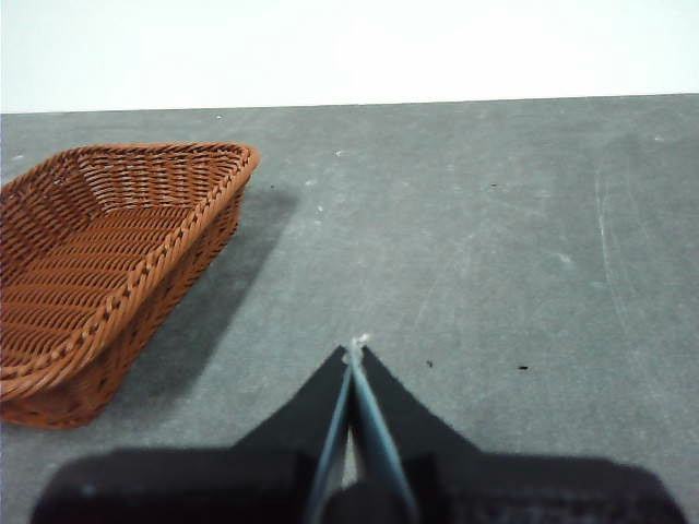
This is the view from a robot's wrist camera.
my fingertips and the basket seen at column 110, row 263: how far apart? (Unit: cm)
32.4 centimeters
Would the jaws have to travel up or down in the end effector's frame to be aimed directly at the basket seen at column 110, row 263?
down
